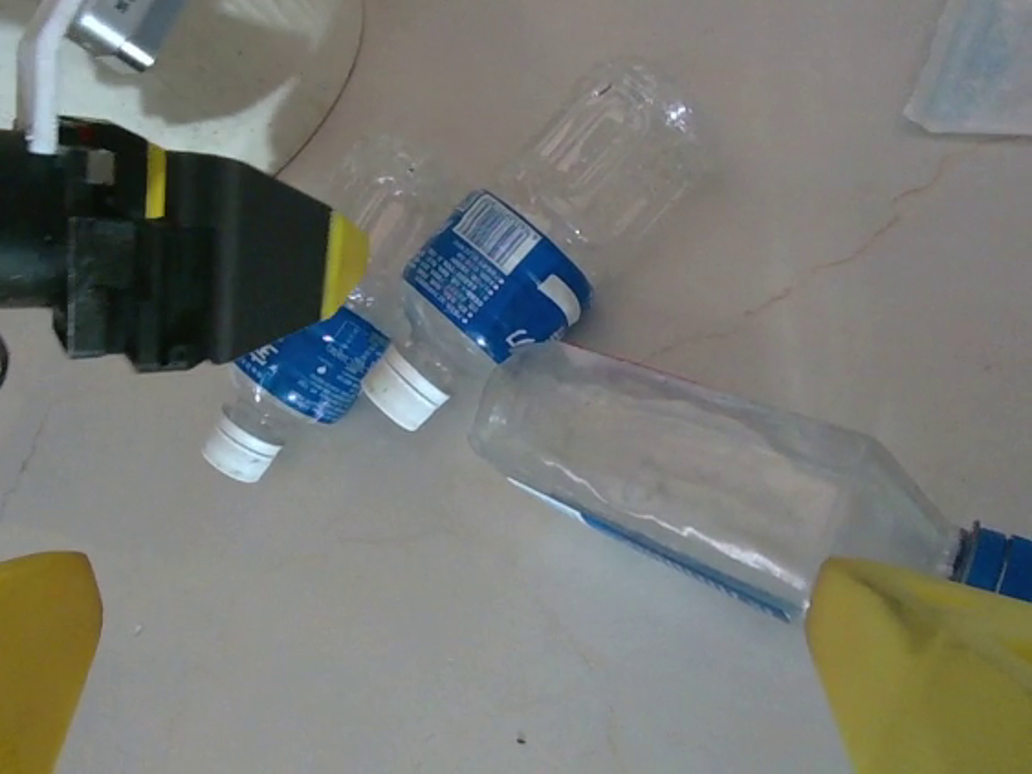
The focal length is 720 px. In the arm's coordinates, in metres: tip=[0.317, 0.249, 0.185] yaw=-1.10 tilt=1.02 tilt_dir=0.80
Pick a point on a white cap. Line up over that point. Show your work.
White cap: at (396, 387)
Going straight down, the gripper lands at: (704, 655)
Error right in the picture ~ -0.091 m
Error up in the picture ~ 0.093 m
Picture right, in the arm's axes = (cos(yaw), sin(yaw)) = (cos(-1.10), sin(-1.10)) = (0.454, -0.891)
Picture up, in the arm's axes = (-sin(yaw), cos(yaw)) = (0.891, 0.454)
Move = error right * picture right + error up * picture up = -0.091 * (0.454, -0.891) + 0.093 * (0.891, 0.454) = (0.042, 0.123) m
New position = tip + move = (0.317, 0.249) + (0.042, 0.123) = (0.359, 0.372) m
Length of the move = sqrt(0.042**2 + 0.123**2) = 0.130 m
Already lined up (within 0.02 m)? 0.130 >= 0.02, so no
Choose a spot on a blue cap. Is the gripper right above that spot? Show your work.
Blue cap: at (999, 567)
Going straight down, the gripper lands at: (704, 655)
Error right in the picture ~ 0.078 m
Error up in the picture ~ 0.015 m
Picture right, in the arm's axes = (cos(yaw), sin(yaw)) = (cos(-1.10), sin(-1.10)) = (0.454, -0.891)
Picture up, in the arm's axes = (-sin(yaw), cos(yaw)) = (0.891, 0.454)
Move = error right * picture right + error up * picture up = 0.078 * (0.454, -0.891) + 0.015 * (0.891, 0.454) = (0.049, -0.063) m
New position = tip + move = (0.317, 0.249) + (0.049, -0.063) = (0.366, 0.186) m
Length of the move = sqrt(0.049**2 + (-0.063)**2) = 0.080 m
Lined up (within 0.02 m)? 0.080 >= 0.02, so no
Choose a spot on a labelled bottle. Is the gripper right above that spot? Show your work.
Labelled bottle: at (297, 380)
Going straight down, the gripper lands at: (704, 655)
Error right in the picture ~ -0.137 m
Error up in the picture ~ 0.104 m
Picture right, in the arm's axes = (cos(yaw), sin(yaw)) = (cos(-1.10), sin(-1.10)) = (0.454, -0.891)
Picture up, in the arm's axes = (-sin(yaw), cos(yaw)) = (0.891, 0.454)
Move = error right * picture right + error up * picture up = -0.137 * (0.454, -0.891) + 0.104 * (0.891, 0.454) = (0.030, 0.169) m
New position = tip + move = (0.317, 0.249) + (0.030, 0.169) = (0.347, 0.418) m
Length of the move = sqrt(0.030**2 + 0.169**2) = 0.172 m
Lined up (within 0.02 m)? 0.172 >= 0.02, so no
